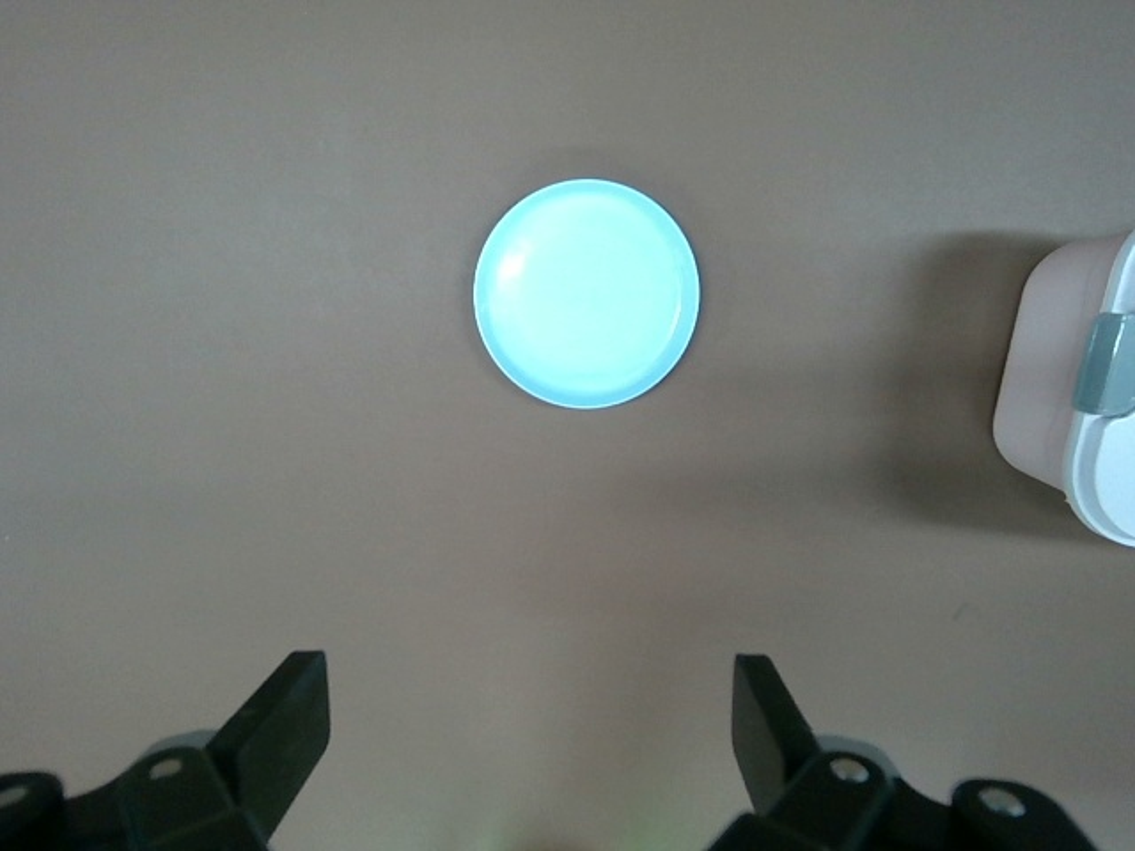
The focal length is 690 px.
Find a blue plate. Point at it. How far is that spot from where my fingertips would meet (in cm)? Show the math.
Where the fingertips would meet: at (530, 693), depth: about 16.4 cm
Blue plate: at (586, 288), depth: about 57.8 cm
Ahead = object depth - fingertip depth = 57.8 - 16.4 = 41.4 cm
Right of the fingertips: about 2.1 cm
Down from the fingertips: about -18.4 cm
Distance = sqrt(ahead^2 + right^2 + down^2) = sqrt(41.4^2 + 2.1^2 + (-18.4)^2) = 45.4 cm
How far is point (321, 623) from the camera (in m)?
0.64
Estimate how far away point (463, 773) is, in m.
0.67
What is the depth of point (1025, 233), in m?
0.57
